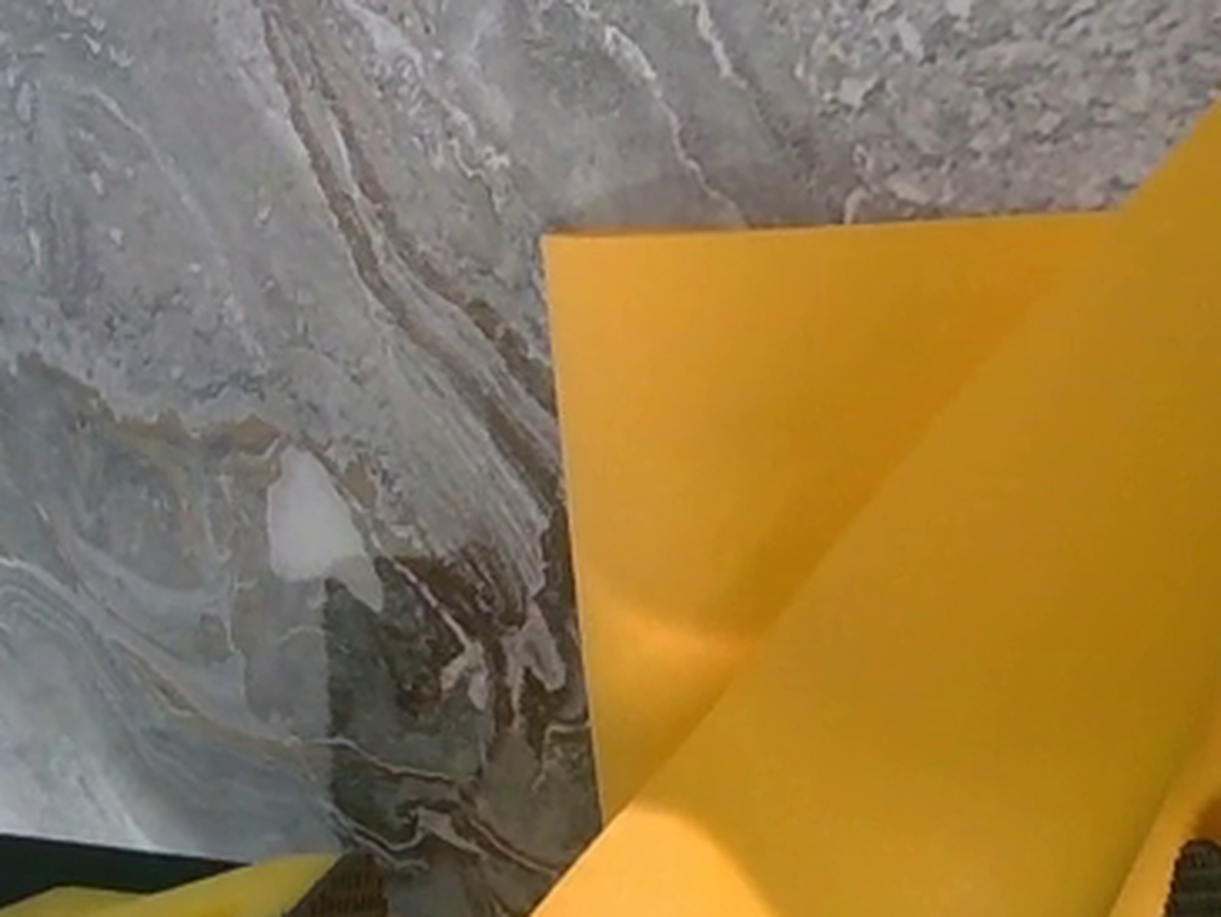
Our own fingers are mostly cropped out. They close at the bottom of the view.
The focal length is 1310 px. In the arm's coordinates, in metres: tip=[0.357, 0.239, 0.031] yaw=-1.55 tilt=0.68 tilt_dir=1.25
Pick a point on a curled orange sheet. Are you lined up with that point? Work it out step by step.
Curled orange sheet: pixel (1015, 547)
Where the gripper would land if it went straight down: (786, 906)
Error right in the image ~ 0.015 m
Error up in the image ~ 0.029 m
Image right, in the arm's axes = (cos(yaw), sin(yaw)) = (cos(-1.55), sin(-1.55)) = (0.021, -1.000)
Image up, in the arm's axes = (-sin(yaw), cos(yaw)) = (1.000, 0.021)
Move = error right * image right + error up * image up = 0.015 * (0.021, -1.000) + 0.029 * (1.000, 0.021) = (0.029, -0.014) m
Goal = tip + move = (0.357, 0.239) + (0.029, -0.014) = (0.386, 0.225) m
Distance to move = sqrt(0.029**2 + (-0.014)**2) = 0.032 m
Lined up (within 0.02 m)? 0.032 >= 0.02, so no
